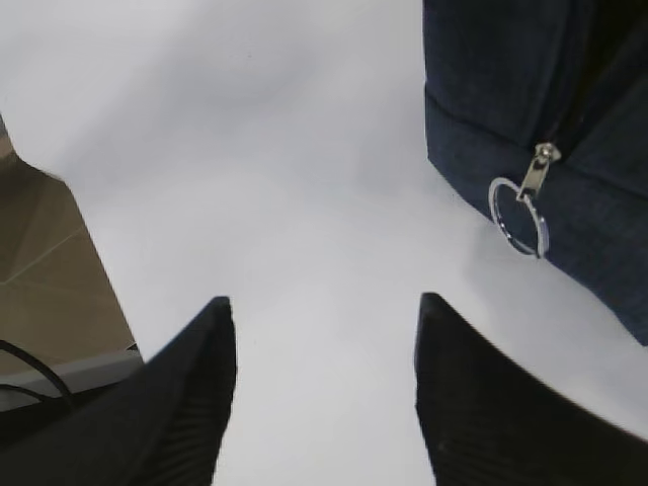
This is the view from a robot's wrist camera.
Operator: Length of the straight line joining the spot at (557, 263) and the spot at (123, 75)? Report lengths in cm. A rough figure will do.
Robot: ~29 cm
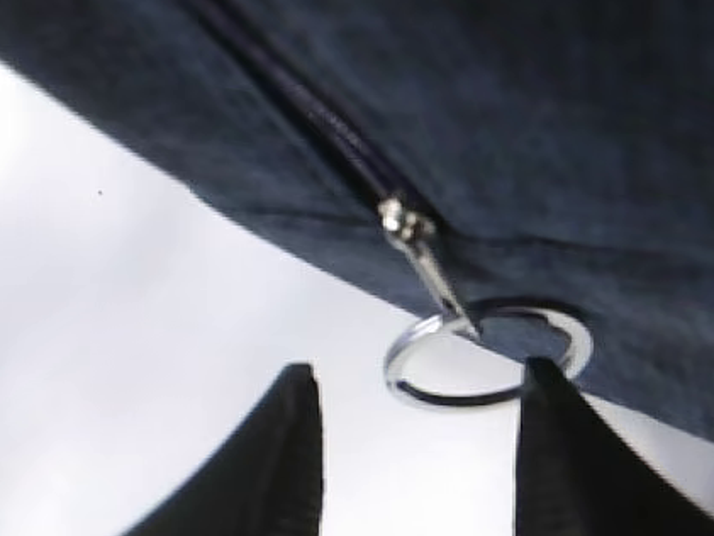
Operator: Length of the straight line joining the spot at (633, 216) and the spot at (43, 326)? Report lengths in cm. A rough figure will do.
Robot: ~25 cm
